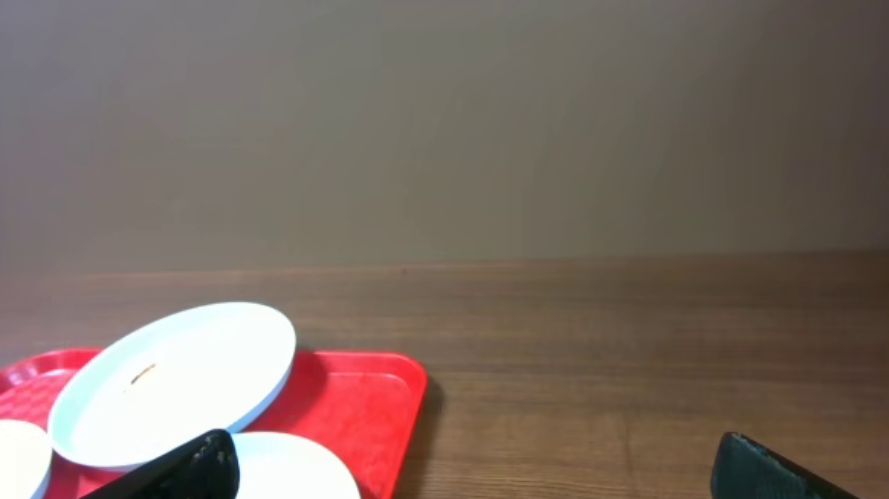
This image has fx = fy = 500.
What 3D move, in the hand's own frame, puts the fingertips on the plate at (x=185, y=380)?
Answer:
left: 252 mm, then down: 190 mm, then forward: 274 mm
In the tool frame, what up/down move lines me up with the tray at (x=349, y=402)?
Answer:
down: 186 mm
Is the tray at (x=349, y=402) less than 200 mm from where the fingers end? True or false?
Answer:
false
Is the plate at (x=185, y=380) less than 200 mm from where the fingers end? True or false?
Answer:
false
